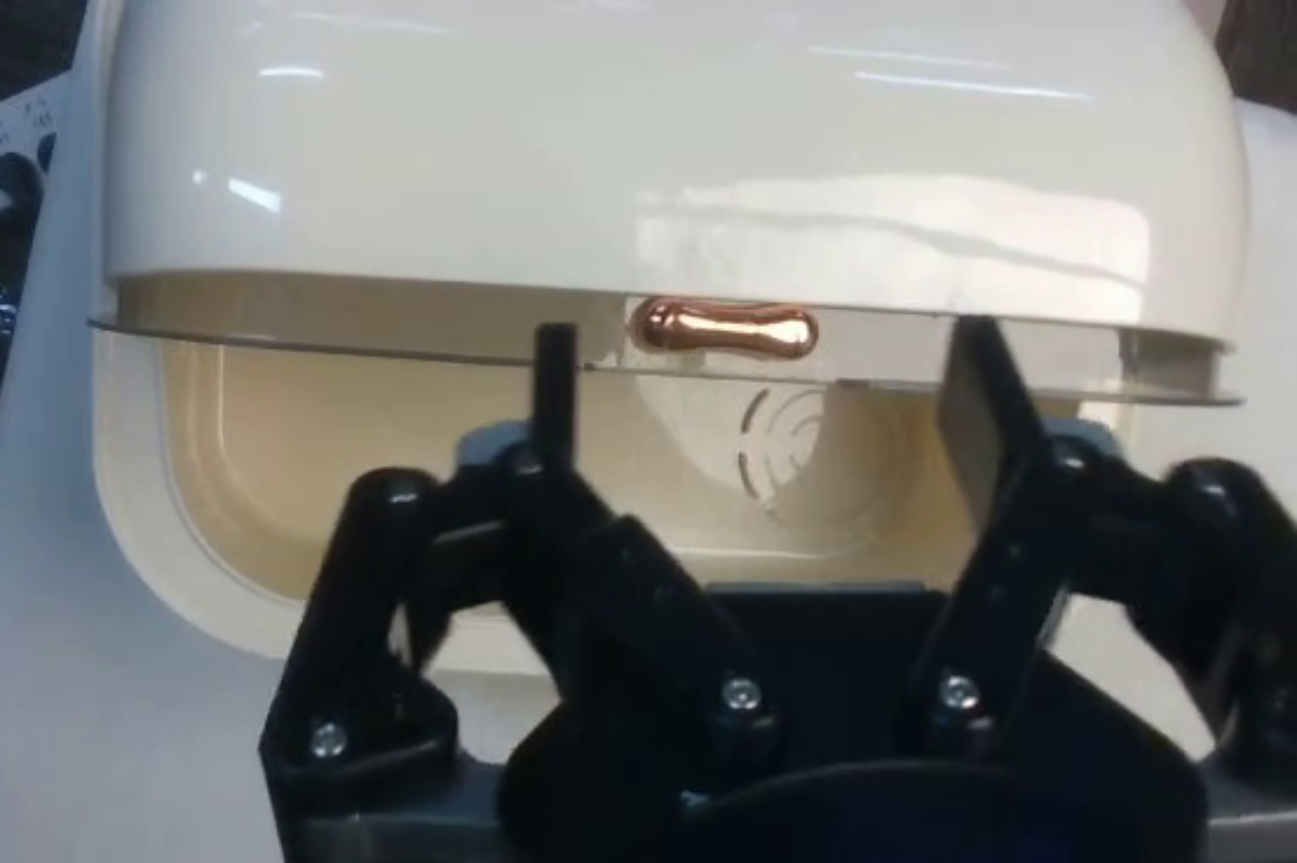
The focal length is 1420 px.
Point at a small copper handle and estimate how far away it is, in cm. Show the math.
Pixel: (669, 322)
Edge pixels: (631, 324), (816, 333)
Apparent size = √((816 − 631)² + (333 − 324)²) = 185 px
True size ≈ 4.8 cm
Distance = focal length × true size / apparent size = 1420 × 4.8 / 185 = 36.8 cm
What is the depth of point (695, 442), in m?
0.615
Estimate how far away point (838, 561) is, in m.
0.615
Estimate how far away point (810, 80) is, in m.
0.345
